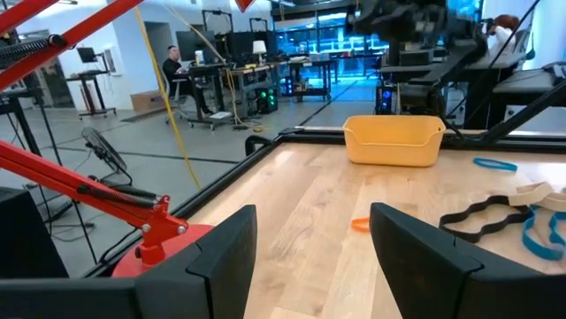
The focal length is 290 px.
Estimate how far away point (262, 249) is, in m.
0.381
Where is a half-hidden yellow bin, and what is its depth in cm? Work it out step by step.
Pixel: (384, 146)
Opposite edges: (346, 140), (441, 140)
Span in the image = 441 - 346 = 95 px
True span ~ 18.4 cm
Depth = focal length * true span / span in the image = 290 * 18.4 / 95 = 56.2 cm
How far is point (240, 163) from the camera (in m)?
0.642
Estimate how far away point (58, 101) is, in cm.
515.2
